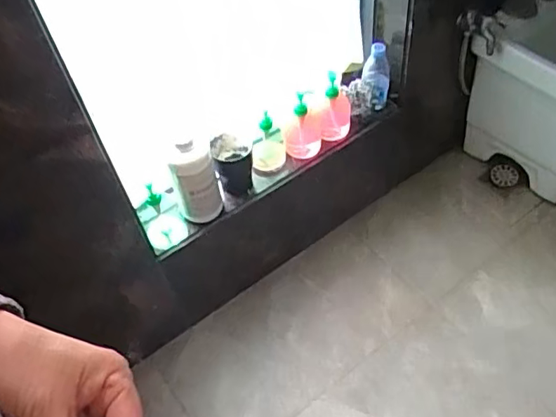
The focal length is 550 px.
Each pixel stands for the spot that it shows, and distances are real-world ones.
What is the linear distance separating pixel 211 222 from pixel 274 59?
1.302 ft

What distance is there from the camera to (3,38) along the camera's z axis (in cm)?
67.6

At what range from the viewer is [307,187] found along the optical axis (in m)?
1.227

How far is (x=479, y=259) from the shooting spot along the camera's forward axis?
4.343ft

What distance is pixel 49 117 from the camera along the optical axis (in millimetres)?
773

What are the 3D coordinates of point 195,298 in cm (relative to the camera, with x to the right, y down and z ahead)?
(-18.1, 19.7, 122.4)

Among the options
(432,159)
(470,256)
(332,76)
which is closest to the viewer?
(332,76)

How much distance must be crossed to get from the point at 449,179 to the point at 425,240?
21.8cm

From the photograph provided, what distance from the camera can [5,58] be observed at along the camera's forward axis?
2.272 ft

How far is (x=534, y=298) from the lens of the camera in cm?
126.3

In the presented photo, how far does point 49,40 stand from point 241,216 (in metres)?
0.561

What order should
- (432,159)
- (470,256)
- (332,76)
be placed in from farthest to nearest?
(432,159) > (470,256) > (332,76)

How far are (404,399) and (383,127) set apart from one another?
1.999 feet

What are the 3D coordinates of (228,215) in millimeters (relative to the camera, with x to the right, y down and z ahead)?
(-104, 16, 1166)

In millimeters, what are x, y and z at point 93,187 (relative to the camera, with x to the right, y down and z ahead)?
(-298, -33, 902)

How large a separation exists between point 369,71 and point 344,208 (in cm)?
31.5

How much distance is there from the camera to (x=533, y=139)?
53.82 inches

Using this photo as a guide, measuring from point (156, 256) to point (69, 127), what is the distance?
1.238 ft

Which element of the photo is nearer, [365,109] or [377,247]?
[365,109]

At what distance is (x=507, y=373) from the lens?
113.8 cm

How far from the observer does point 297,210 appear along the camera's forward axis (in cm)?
122.9

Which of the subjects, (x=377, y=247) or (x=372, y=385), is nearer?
(x=372, y=385)

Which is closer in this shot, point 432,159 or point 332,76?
point 332,76
